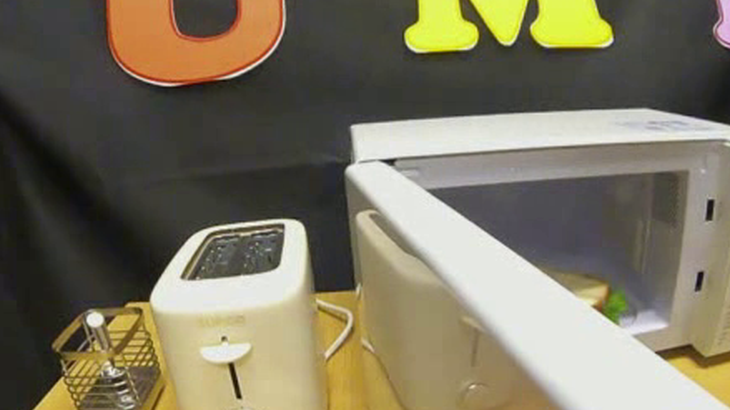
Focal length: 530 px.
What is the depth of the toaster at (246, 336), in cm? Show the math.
True size: about 11.4 cm
Opposite edges: (159, 349), (314, 327)
Size in the image = sqrt((314 - 159)^2 + (349 - 327)^2) = 157 px
Depth = focal length * true size / size in the image = 530 * 11.4 / 157 = 38.5 cm
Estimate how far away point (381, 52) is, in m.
0.704
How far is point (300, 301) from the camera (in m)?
0.374
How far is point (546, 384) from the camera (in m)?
0.106
